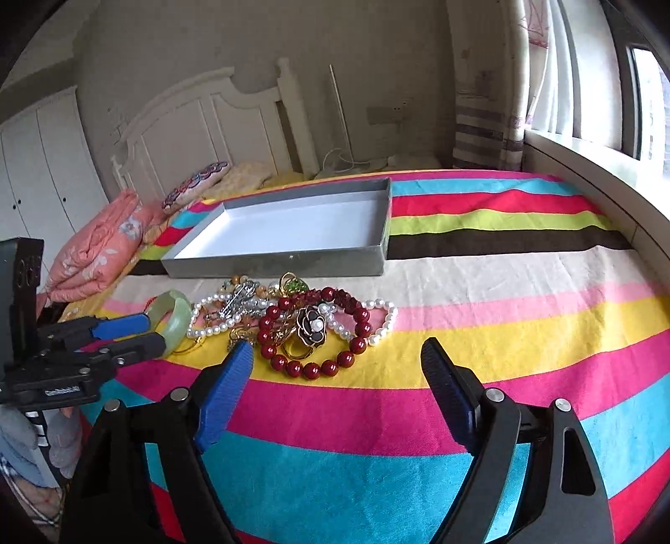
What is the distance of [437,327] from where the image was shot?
0.172 metres

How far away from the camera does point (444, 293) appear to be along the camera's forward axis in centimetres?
19.5

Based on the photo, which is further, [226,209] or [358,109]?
[358,109]

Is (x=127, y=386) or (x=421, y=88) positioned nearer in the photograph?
(x=127, y=386)

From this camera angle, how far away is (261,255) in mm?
239

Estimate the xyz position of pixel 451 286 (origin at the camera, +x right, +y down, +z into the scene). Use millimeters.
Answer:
(95, 7, 199)

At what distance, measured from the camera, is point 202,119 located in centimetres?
100.8

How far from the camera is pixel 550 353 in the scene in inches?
4.98

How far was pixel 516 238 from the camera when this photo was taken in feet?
0.748

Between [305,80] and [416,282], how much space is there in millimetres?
1100

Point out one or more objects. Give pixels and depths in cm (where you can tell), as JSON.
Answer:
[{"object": "black flower brooch", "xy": [312, 324], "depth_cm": 17.2}, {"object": "pearl strand", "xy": [377, 322]}]

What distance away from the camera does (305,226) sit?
0.330 meters

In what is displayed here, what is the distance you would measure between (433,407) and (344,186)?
0.306 m

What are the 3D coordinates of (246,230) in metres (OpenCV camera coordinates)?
(-0.135, -0.069, 0.363)

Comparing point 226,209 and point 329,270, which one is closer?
point 329,270

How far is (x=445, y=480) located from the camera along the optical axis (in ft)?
0.305

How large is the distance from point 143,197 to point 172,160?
1.575 ft

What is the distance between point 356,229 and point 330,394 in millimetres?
195
